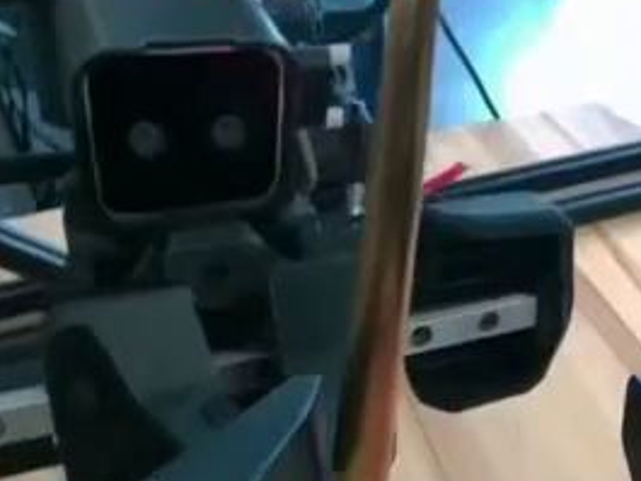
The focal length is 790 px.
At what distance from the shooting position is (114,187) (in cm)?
17.3

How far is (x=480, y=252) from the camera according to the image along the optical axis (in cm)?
19.7

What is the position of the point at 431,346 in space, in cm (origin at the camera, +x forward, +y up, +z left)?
(19.4, -2.7, -2.8)

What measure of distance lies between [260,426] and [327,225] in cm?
11.0

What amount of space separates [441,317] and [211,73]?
0.255 ft

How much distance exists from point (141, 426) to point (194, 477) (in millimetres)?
77

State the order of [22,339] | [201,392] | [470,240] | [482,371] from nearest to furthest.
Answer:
[201,392] < [470,240] < [482,371] < [22,339]

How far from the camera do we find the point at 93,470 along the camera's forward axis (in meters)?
0.157

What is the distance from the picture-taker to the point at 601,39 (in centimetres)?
295.6

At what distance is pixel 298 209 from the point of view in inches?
7.50

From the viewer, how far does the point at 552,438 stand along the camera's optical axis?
1.493 feet

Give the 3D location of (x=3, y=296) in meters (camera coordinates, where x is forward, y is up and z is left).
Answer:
(0.588, -0.040, 0.222)

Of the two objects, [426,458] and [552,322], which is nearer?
[552,322]

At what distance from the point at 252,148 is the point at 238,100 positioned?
11 millimetres

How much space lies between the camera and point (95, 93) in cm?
16.3

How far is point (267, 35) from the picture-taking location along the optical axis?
0.171m

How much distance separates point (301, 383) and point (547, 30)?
321.0 cm

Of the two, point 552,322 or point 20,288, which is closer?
point 552,322

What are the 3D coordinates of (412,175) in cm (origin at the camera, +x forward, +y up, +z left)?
(9.7, 0.8, -1.1)

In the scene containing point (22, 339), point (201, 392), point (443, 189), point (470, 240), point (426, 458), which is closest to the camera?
point (201, 392)

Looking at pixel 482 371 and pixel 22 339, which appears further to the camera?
pixel 22 339

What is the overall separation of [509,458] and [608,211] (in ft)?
0.853

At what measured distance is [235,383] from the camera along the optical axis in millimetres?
178
